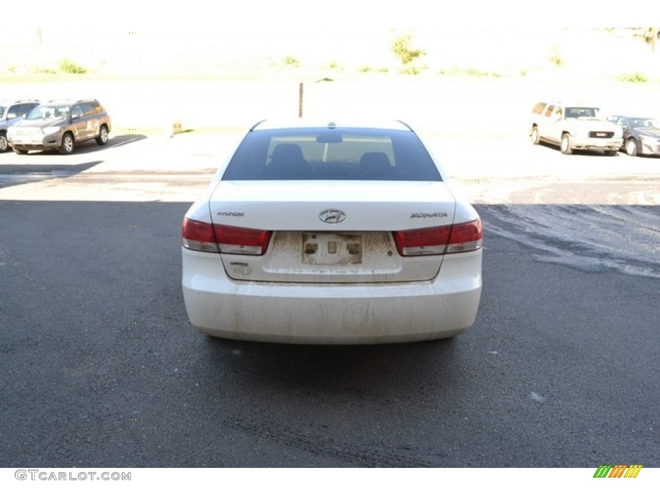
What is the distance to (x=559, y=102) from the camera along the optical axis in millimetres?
23156

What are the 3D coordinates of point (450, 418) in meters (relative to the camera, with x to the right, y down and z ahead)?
(0.69, 0.99, 3.50)

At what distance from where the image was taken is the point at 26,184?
13531 millimetres

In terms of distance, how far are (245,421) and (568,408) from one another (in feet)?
6.27

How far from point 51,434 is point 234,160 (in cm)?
210

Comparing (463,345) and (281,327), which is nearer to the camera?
(281,327)

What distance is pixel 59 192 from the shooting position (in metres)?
12.2

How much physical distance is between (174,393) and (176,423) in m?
0.40

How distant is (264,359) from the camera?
4.33 m

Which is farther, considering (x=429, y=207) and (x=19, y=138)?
(x=19, y=138)

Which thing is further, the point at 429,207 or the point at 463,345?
the point at 463,345

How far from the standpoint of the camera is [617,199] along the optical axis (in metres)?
11.8

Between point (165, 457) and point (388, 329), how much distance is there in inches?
53.8

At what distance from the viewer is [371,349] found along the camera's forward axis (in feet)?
14.7

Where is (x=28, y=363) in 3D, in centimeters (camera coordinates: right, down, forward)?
(-208, 80, 418)

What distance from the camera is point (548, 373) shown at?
411 cm

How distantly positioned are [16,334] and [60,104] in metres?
18.5

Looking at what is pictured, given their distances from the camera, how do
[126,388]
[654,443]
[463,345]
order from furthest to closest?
[463,345] > [126,388] > [654,443]

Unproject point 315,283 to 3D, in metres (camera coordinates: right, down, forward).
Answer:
(-0.08, 0.21, 3.47)

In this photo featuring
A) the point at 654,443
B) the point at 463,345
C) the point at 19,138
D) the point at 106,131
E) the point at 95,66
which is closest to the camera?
the point at 654,443

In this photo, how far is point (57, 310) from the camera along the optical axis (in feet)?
17.3

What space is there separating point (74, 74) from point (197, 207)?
45.8 metres

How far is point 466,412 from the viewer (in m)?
3.58
